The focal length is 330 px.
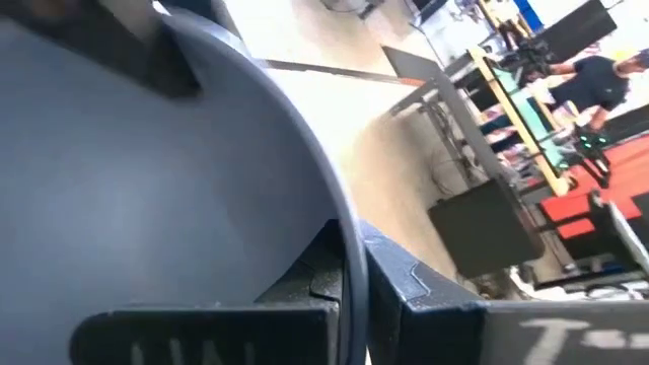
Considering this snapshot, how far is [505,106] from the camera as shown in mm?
2343

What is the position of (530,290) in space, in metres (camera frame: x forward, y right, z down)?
(2.891, 1.823, 0.964)

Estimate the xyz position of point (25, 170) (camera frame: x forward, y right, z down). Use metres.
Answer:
(0.119, -0.109, -0.004)

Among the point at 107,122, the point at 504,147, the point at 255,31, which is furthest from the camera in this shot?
the point at 504,147

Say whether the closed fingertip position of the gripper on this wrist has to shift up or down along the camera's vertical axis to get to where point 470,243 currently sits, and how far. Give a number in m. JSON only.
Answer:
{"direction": "down", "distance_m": 0.451}

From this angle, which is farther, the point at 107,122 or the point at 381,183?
the point at 381,183

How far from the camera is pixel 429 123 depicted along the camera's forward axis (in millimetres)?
3539

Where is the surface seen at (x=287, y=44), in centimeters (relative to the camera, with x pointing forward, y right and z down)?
(245.6, -27.2, -101.8)

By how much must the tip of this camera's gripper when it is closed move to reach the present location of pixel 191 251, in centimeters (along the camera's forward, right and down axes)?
(2.1, -6.3, 1.0)

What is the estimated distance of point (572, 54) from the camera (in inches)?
117.06

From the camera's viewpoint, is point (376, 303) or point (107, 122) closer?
point (376, 303)

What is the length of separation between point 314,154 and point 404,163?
9.115 ft

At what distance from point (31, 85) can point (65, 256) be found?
6.4 centimetres

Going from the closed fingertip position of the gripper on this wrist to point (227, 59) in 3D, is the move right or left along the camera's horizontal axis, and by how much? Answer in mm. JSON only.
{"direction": "left", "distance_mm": 37}

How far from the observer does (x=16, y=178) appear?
0.120m

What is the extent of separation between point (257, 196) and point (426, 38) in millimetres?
5520

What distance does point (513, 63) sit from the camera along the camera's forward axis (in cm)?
270.3

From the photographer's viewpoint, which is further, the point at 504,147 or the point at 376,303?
the point at 504,147

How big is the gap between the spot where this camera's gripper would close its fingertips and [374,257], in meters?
0.031

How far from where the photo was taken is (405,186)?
2.628m

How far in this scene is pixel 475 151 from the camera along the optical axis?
2629 millimetres

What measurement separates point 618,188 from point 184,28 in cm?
364.4

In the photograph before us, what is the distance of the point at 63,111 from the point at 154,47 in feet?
0.176

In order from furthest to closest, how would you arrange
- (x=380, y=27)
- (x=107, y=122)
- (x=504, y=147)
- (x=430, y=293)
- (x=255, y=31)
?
(x=380, y=27), (x=504, y=147), (x=255, y=31), (x=107, y=122), (x=430, y=293)

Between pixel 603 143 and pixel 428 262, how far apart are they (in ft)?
5.581

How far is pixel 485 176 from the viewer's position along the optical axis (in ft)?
9.205

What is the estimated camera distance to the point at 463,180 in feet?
9.726
